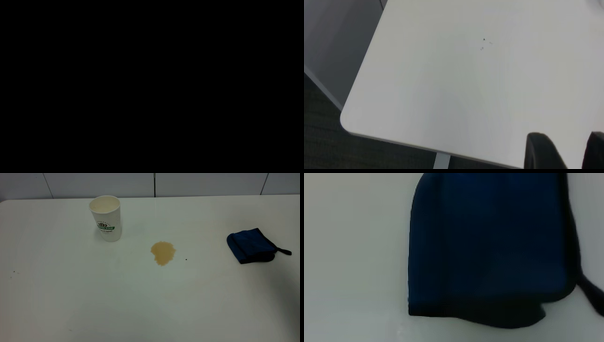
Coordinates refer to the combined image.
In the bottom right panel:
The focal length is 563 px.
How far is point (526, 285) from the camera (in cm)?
41.6
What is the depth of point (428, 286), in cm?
41.6
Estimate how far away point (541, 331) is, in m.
0.426
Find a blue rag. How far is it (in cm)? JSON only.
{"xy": [492, 237], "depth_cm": 41.9}
